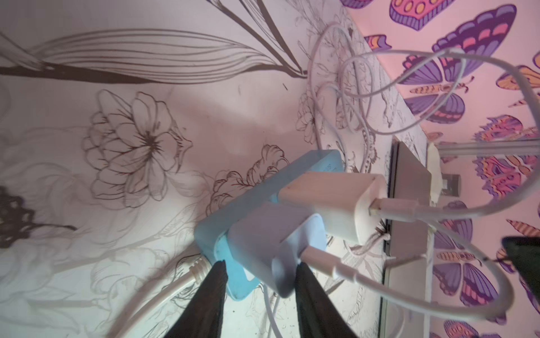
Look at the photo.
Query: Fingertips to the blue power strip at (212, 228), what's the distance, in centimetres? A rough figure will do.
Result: 4
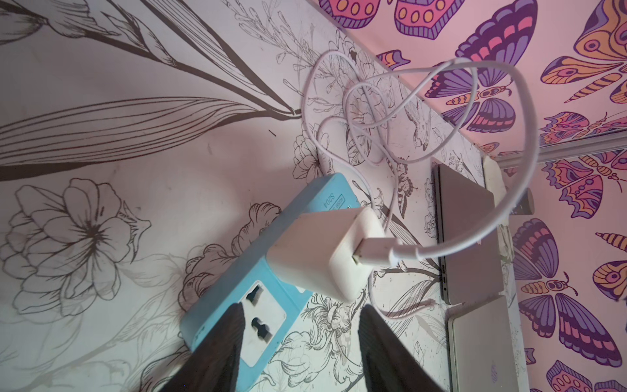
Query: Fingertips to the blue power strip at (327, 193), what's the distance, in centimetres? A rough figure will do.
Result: 10
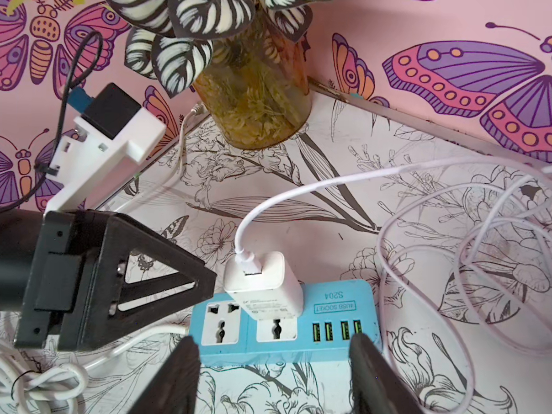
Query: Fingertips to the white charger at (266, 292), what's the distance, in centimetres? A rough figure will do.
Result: 12
